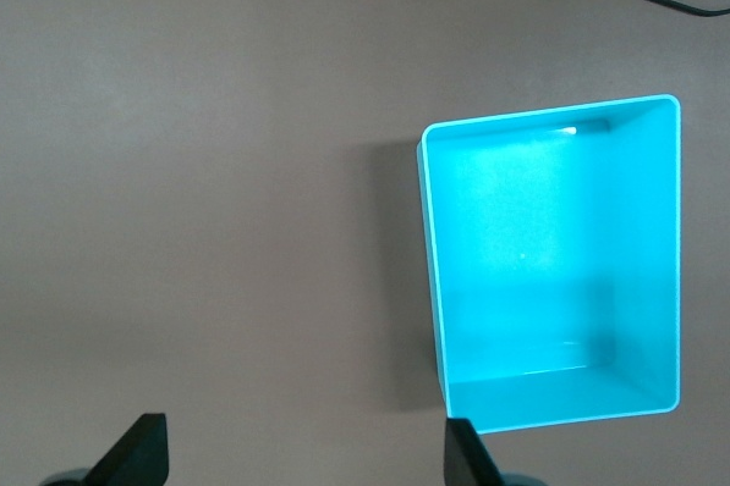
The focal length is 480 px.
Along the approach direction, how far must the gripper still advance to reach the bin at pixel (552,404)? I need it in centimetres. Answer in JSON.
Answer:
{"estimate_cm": 33.7}
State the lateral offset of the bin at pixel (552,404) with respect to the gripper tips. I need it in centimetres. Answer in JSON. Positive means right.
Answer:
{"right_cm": 24.6}
